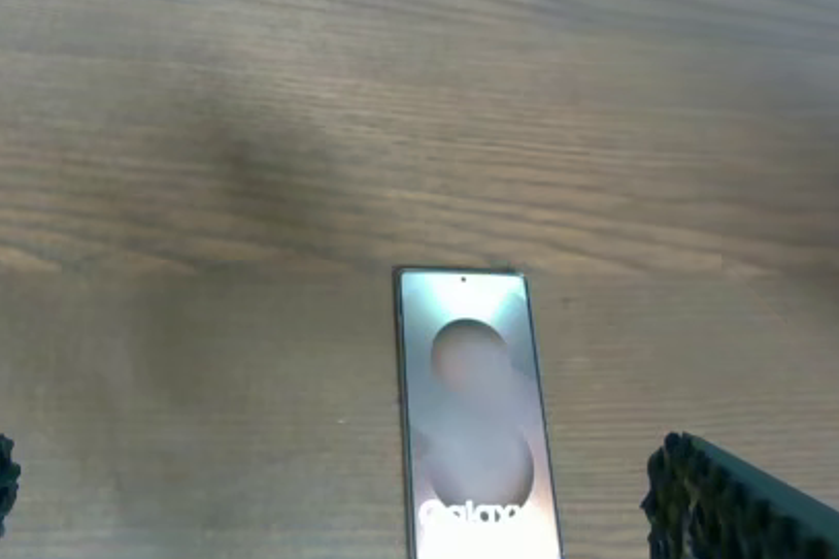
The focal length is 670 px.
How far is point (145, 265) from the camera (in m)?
0.365
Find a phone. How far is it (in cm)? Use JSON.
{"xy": [483, 514], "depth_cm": 33.4}
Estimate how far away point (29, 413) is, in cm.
32.5
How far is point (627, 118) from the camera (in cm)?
46.8
